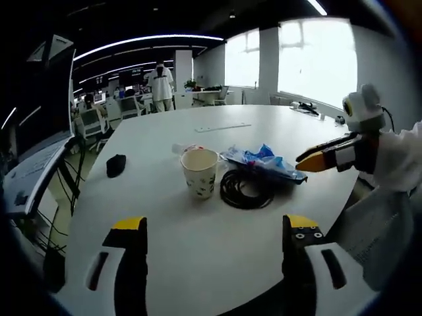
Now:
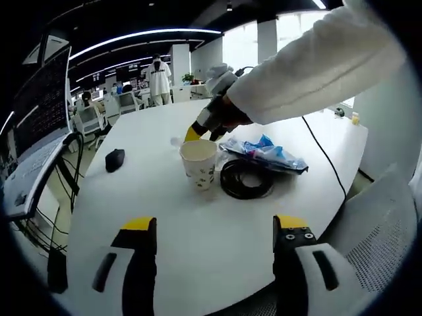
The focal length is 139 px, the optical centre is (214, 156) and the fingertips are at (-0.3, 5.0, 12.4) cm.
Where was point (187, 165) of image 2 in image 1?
[188, 174]
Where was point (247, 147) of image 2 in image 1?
[248, 157]
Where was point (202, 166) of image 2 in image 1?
[203, 175]
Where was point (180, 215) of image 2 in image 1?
[180, 222]
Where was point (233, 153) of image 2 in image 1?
[234, 162]
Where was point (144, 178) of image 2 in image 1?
[145, 185]
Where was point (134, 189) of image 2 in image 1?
[134, 195]
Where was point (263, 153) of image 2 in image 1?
[263, 163]
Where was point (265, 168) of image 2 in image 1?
[265, 178]
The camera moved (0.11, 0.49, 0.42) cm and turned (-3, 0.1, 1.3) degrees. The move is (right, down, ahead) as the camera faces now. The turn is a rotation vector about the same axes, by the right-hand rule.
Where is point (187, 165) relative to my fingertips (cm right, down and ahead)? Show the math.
Same point in image 1: (188, 174)
Lens distortion: small
With the camera's turn undone = (188, 174) rotated by (3, -0.1, -1.3) degrees = (188, 167)
Disparity in y = 167 - 165 = 2 px, too small to triangulate
Depth: about 23.0 cm
Right of the camera = (x - centre x) * depth / focal length = (187 - 214) * 23.0 / 139 = -4.5 cm
Down from the camera = (y - centre y) * depth / focal length = (165 - 156) * 23.0 / 139 = 1.5 cm
From the fingertips = (right, down, depth) - fingertips = (-4.5, 1.5, 23.0) - (-0.3, 5.0, 12.4) = (-4.2, -3.5, 10.6) cm
If I closed now, would that point be between the fingertips? no
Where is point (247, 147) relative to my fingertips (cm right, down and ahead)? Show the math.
Same point in image 1: (248, 157)
Lens distortion: small
With the camera's turn undone = (248, 157) rotated by (3, -0.1, -1.3) degrees = (248, 149)
Disparity in y = 149 - 147 = 2 px, too small to triangulate
Depth: about 34.7 cm
Right of the camera: about 8.4 cm
Down from the camera: about -2.2 cm
From the fingertips = (right, down, depth) - fingertips = (8.4, -2.2, 34.7) - (-0.3, 5.0, 12.4) = (8.7, -7.2, 22.3) cm
If I closed now, would that point be between the fingertips? no
